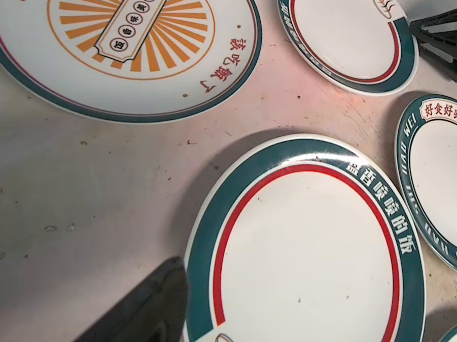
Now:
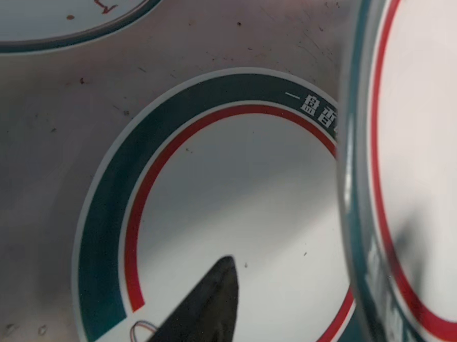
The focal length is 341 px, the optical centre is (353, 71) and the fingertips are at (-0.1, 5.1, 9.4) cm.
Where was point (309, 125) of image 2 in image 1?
[353, 184]
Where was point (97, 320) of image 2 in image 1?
[194, 328]
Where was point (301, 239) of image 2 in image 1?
[344, 285]
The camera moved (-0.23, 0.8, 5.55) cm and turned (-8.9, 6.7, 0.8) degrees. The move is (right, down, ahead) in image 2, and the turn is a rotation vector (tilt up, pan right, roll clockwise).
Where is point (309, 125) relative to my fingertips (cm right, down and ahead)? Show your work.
In image 1: (353, 184)
Lens distortion: small
Corrected for the turn = (353, 184) rotated by (8.9, -6.7, -0.8) degrees = (315, 128)
Parallax in x = 315 - 309 = 6 px, too small to triangulate
Estimated depth ≈ 25.6 cm
Right of the camera ≈ -3.3 cm
Down from the camera ≈ 3.7 cm
From the fingertips = (right, down, depth) - fingertips = (-3.3, 3.7, 25.6) - (-0.1, 5.1, 9.4) = (-3.2, -1.4, 16.2) cm
Between the fingers? no
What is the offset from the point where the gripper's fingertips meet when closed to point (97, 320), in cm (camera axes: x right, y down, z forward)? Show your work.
In image 1: (194, 328)
Lens distortion: small
Corrected for the turn = (194, 328) rotated by (8.9, -6.7, -0.8) degrees = (165, 267)
Parallax in x = 165 - 97 = 68 px
Pixels from centre = 165 - 353 = -188 px
Depth = (focal length × move right - pixels from centre × move ahead) / parallax = (341 × (-0.23) - (-188) × 5.55) / 68 = (-78.43 - (-1043.4)) / 68 = 964.97 / 68 = 14.2 cm
Right of the camera ≈ -10.7 cm
Down from the camera ≈ 9.7 cm
From the fingertips = (right, down, depth) - fingertips = (-10.7, 9.7, 14.2) - (-0.1, 5.1, 9.4) = (-10.6, 4.6, 4.8) cm
Between the fingers? no
